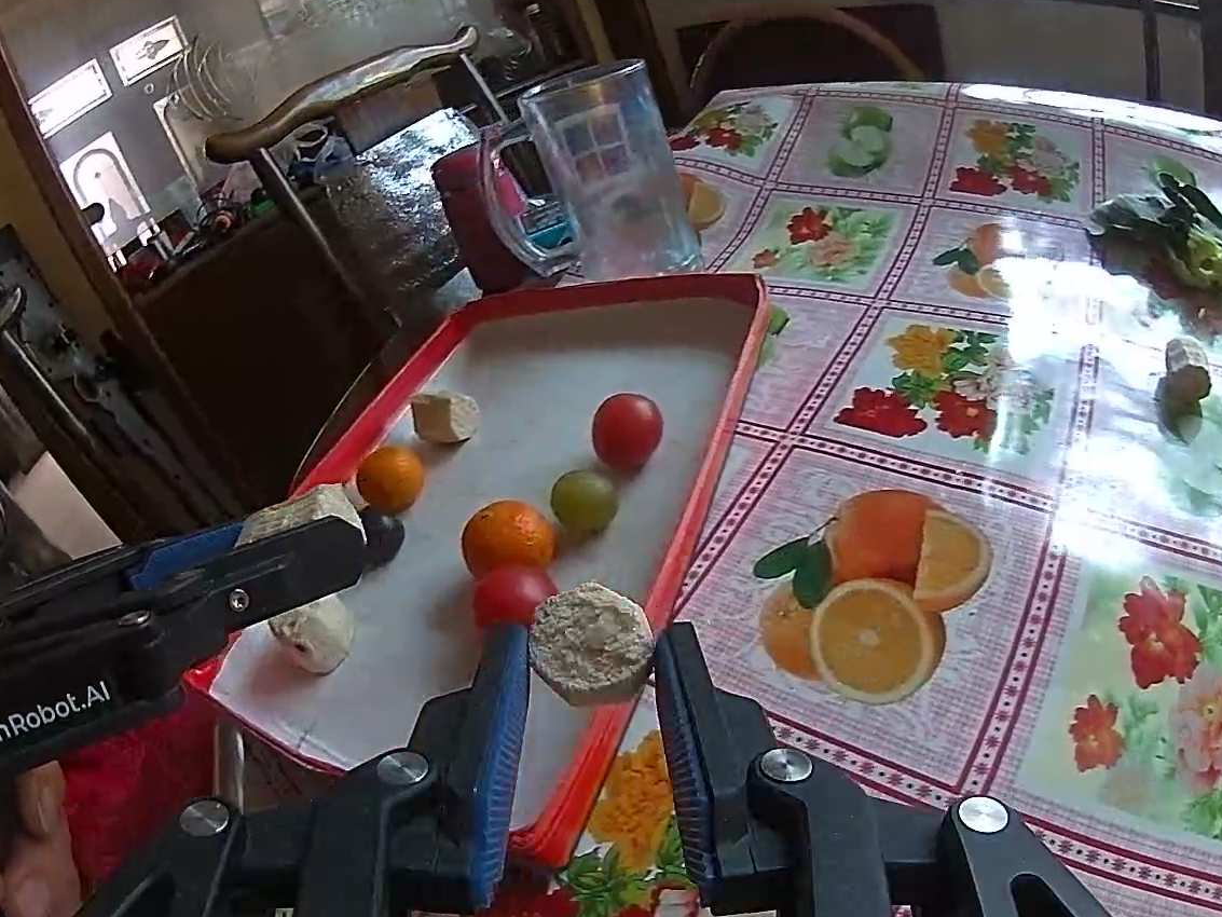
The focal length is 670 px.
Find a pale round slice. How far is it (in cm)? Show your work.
Pixel: (590, 637)
Edge pixels: (564, 699), (617, 592)
Apparent size = √((617 - 564)² + (699 - 592)²) = 119 px
True size ≈ 2.2 cm
Depth = focal length × true size / apparent size = 670 × 2.2 / 119 = 12.4 cm
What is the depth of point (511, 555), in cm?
24.9
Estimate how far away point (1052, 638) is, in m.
0.170
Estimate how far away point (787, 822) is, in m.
0.071
